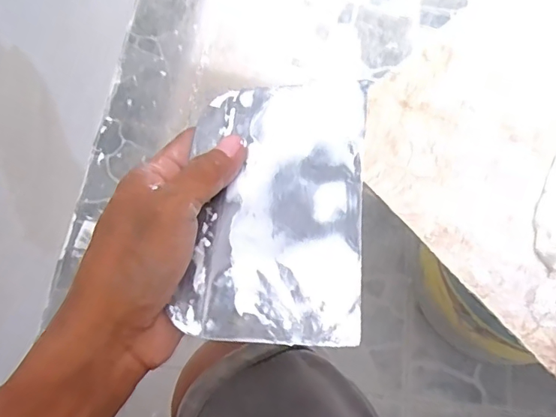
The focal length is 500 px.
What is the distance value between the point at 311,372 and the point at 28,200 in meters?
0.44

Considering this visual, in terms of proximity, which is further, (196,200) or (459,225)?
(459,225)

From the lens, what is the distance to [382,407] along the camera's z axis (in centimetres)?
69.1

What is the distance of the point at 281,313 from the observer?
225 millimetres

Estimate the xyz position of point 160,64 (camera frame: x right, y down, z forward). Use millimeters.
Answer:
(-209, -256, 884)

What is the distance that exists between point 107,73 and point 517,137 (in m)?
0.63

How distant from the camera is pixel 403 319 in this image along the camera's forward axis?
2.395 feet

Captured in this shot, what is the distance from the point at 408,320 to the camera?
730mm

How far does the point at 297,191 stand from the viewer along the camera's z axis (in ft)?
0.83

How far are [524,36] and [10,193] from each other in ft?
1.92

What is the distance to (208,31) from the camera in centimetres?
92.6

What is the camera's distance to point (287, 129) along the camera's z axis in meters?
0.27

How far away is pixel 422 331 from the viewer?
72.4 centimetres

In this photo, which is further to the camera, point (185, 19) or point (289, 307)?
point (185, 19)

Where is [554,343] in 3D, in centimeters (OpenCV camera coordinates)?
(23.5, 11.4, 42.4)

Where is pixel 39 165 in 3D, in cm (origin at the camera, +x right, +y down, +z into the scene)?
(-28.9, -5.2, 59.9)

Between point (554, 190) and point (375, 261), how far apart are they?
1.072 feet

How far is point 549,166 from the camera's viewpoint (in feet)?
1.54

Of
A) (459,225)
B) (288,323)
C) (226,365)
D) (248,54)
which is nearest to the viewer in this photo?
(288,323)

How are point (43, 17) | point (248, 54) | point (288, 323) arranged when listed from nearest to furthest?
point (288, 323) → point (43, 17) → point (248, 54)

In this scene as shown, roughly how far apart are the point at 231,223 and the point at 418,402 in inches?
21.93

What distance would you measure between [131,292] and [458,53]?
0.44m

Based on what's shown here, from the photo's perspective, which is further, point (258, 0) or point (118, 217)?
point (258, 0)
